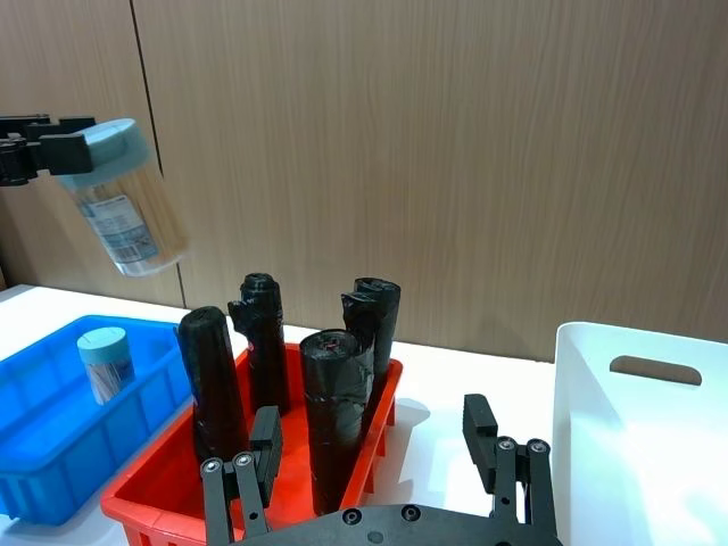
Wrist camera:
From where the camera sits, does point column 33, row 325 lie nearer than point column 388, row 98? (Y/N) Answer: N
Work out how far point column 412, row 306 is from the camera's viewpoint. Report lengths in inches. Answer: 25.1 inches
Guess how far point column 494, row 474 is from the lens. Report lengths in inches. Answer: 5.3 inches
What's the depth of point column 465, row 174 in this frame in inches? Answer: 21.7 inches
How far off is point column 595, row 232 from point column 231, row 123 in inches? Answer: 19.4 inches
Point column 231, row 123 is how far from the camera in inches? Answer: 24.4 inches
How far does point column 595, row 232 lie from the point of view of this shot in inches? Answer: 20.8 inches
